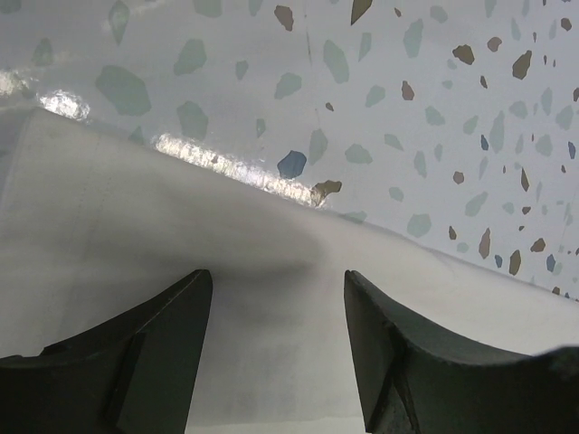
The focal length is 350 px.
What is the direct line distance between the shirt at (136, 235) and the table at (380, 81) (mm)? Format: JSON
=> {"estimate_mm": 140}
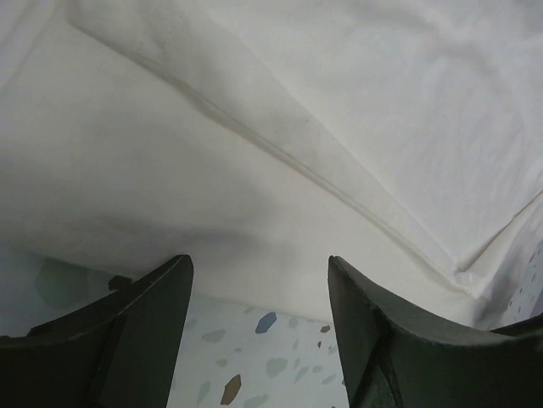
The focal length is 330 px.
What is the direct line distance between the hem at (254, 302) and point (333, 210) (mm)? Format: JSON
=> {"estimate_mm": 72}
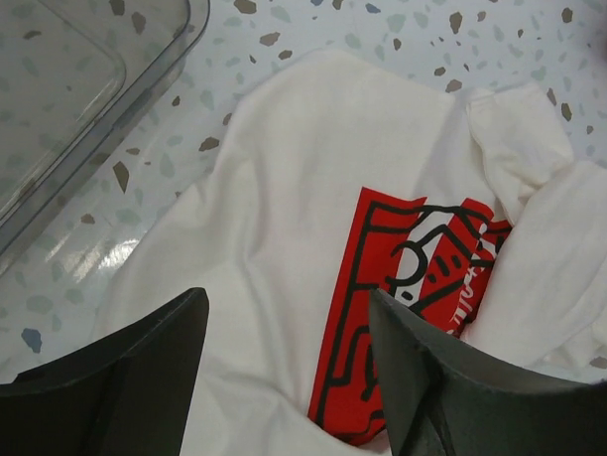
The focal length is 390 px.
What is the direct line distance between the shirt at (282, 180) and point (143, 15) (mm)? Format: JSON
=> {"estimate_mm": 192}
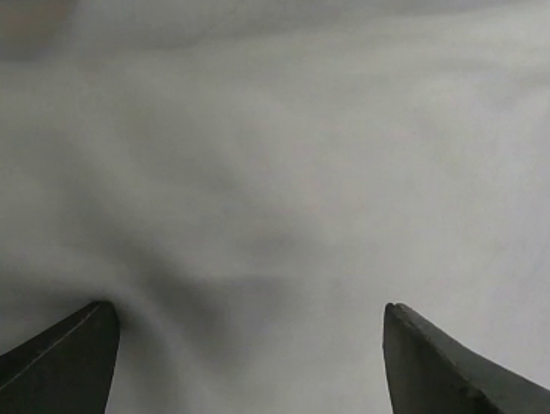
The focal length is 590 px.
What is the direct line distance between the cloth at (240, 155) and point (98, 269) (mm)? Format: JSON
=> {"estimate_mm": 48}
